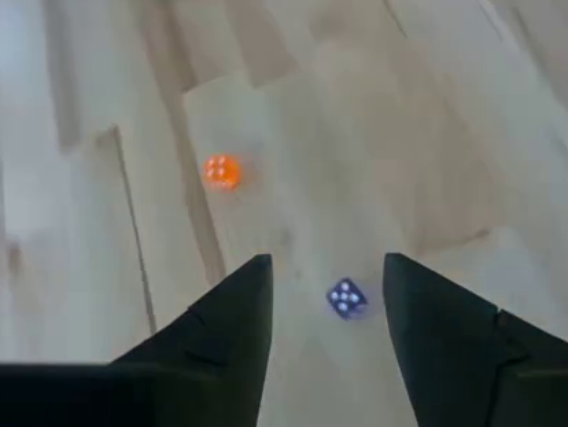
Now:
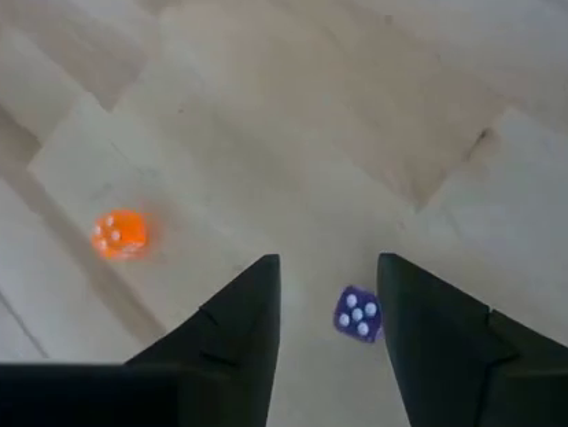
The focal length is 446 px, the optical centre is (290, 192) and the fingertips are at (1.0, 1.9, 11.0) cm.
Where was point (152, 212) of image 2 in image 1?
[248, 168]
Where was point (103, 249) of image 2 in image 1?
[207, 176]
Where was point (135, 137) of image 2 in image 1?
[261, 115]
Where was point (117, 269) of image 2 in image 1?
[207, 194]
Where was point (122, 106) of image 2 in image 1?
[264, 90]
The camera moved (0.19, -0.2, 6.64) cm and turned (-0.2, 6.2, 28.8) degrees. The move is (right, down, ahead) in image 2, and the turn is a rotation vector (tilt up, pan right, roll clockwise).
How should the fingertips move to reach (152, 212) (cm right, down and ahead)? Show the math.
In image 1: (248, 168)
Lens distortion: small
Without the rotation = (248, 168) rotated by (0.2, -6.2, -28.8) degrees = (194, 202)
Disparity in x = 194 - 152 = 42 px
Pixels from centre = 194 - 290 = -96 px
Depth = (focal length * move right - pixels from centre * move ahead) / disparity = (446 * 0.19 - (-96) * 6.64) / 42 = (84.74 - (-637.44)) / 42 = 722.18 / 42 = 17.2 cm
Right of the camera = (x - centre x) * depth / focal length = (152 - 290) * 17.2 / 446 = -5.3 cm
Down from the camera = (y - centre y) * depth / focal length = (212 - 192) * 17.2 / 446 = 0.8 cm
Offset = (right, down, depth) - fingertips = (-5.3, 0.8, 17.2) - (1.0, 1.9, 11.0) = (-6.3, -1.1, 6.2) cm
Between the fingers? no
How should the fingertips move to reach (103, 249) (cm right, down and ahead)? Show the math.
In image 1: (207, 176)
Lens distortion: small
Without the rotation = (207, 176) rotated by (0.2, -6.2, -28.8) degrees = (160, 229)
Disparity in x = 160 - 103 = 57 px
Pixels from centre = 160 - 290 = -130 px
Depth = (focal length * move right - pixels from centre * move ahead) / disparity = (446 * 0.19 - (-130) * 6.64) / 57 = (84.74 - (-863.2)) / 57 = 947.94 / 57 = 16.6 cm
Right of the camera = (x - centre x) * depth / focal length = (103 - 290) * 16.6 / 446 = -7.0 cm
Down from the camera = (y - centre y) * depth / focal length = (249 - 192) * 16.6 / 446 = 2.1 cm
Offset = (right, down, depth) - fingertips = (-7.0, 2.1, 16.6) - (1.0, 1.9, 11.0) = (-8.0, 0.2, 5.6) cm
Between the fingers? no
